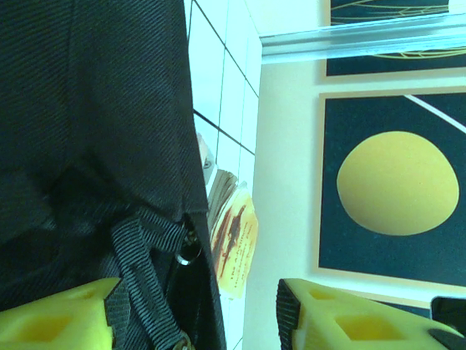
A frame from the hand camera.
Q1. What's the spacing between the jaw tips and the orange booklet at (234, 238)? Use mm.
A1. 291 millimetres.

